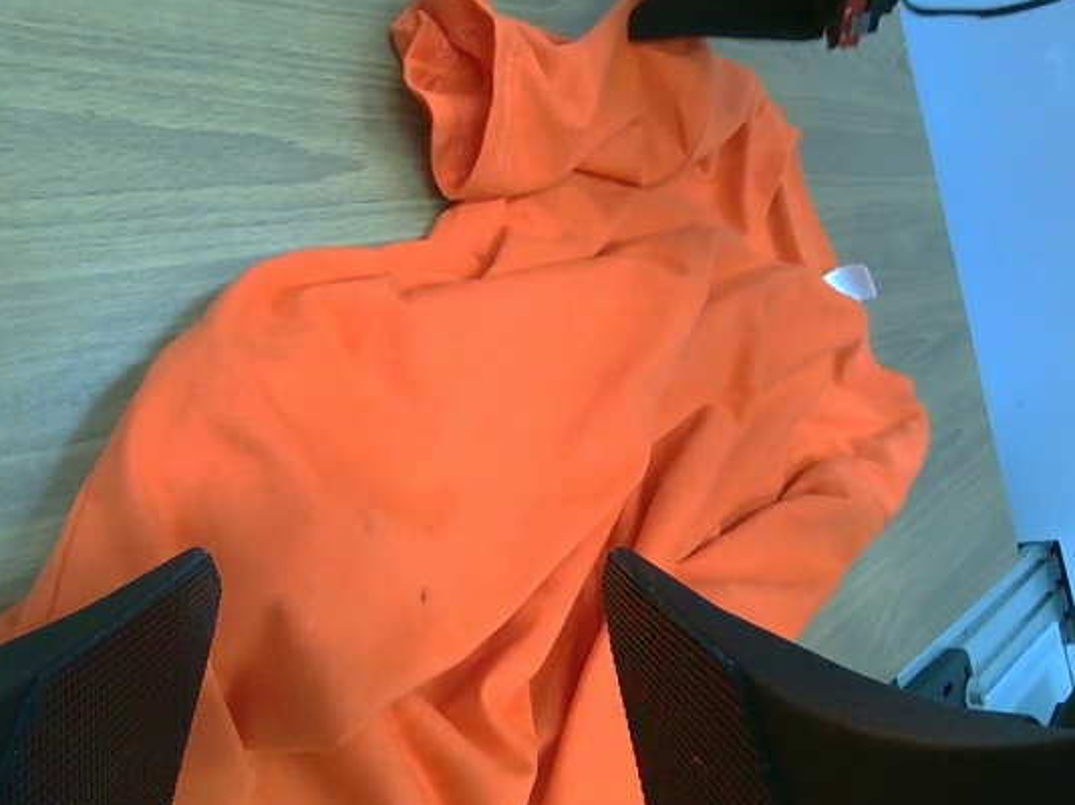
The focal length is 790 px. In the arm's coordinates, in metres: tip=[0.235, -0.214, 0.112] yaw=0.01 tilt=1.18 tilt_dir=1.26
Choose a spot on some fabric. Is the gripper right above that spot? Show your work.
Fabric: pixel (407, 439)
Spot straight below the gripper: (247, 576)
Error right in the picture ≈ 0.053 m
Error up in the picture ≈ 0.044 m
Picture right, in the arm's axes = (cos(yaw), sin(yaw)) = (cos(0.01), sin(0.01)) = (1.000, 0.010)
Picture up, in the arm's axes = (-sin(yaw), cos(yaw)) = (-0.010, 1.000)
Move = error right * picture right + error up * picture up = 0.053 * (1.000, 0.010) + 0.044 * (-0.010, 1.000) = (0.053, 0.045) m
Goal = tip + move = (0.235, -0.214) + (0.053, 0.045) = (0.288, -0.169) m
Distance to move = sqrt(0.053^2 + 0.045^2) = 0.070 m
Lined up (within 0.02 m)? 0.070 >= 0.02, so no
